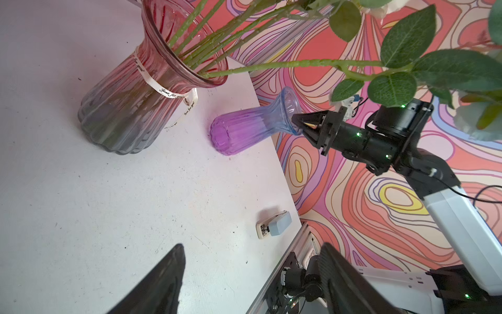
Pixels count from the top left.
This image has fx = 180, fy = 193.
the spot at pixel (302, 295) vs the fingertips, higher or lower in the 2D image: lower
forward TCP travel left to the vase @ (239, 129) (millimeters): 356
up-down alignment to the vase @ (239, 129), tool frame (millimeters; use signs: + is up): -56
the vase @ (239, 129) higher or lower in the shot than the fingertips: higher
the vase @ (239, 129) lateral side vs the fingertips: left
